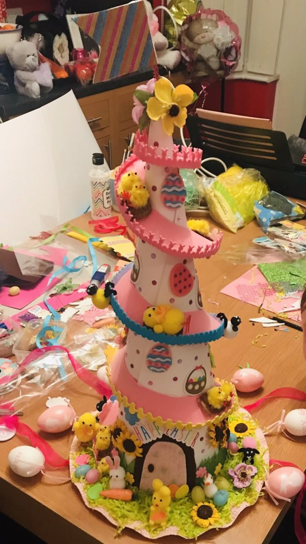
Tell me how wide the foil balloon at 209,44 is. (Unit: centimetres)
about 36.7 centimetres
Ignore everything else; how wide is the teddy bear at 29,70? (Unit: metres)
about 0.158 metres
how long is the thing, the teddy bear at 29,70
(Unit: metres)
about 0.252 metres
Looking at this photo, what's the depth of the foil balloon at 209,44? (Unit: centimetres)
about 386.9 centimetres
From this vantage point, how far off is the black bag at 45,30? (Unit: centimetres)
about 358.1 centimetres
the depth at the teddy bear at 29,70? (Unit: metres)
about 3.276 metres
